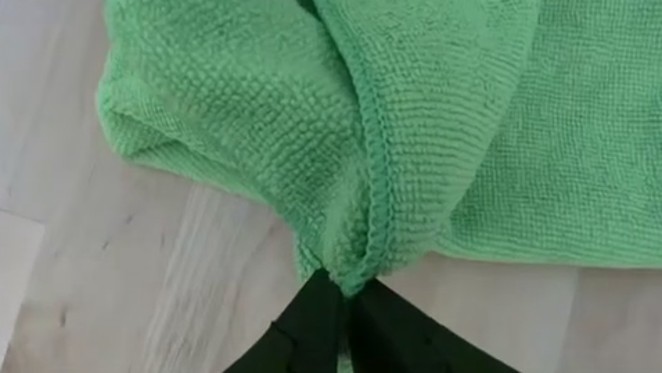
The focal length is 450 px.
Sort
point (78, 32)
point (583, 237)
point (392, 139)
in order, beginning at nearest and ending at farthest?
1. point (392, 139)
2. point (583, 237)
3. point (78, 32)

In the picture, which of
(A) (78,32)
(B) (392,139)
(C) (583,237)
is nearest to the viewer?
(B) (392,139)

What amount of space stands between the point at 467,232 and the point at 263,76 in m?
0.08

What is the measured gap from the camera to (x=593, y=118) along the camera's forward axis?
160 millimetres

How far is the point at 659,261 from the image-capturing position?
14.4 centimetres

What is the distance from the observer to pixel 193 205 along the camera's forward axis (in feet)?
0.52

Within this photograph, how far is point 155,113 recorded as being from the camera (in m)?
0.14

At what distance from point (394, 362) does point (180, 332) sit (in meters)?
0.11

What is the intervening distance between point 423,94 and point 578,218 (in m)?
0.07

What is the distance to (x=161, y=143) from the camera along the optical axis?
0.504 feet

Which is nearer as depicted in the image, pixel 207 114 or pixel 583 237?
pixel 207 114

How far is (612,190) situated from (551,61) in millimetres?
49

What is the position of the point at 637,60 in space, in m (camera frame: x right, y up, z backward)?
(0.106, 0.043, -0.165)

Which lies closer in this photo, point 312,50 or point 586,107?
point 312,50

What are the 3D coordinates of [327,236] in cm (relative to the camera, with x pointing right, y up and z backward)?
(-0.1, -1.2, -10.6)

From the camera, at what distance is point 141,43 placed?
0.11 metres

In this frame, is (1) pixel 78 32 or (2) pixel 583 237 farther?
(1) pixel 78 32

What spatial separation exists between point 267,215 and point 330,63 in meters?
0.07

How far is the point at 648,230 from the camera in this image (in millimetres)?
144

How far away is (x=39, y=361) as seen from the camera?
149 millimetres

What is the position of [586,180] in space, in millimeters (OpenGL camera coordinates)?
(83, 2, -152)

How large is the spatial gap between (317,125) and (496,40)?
0.224ft

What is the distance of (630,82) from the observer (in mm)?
163
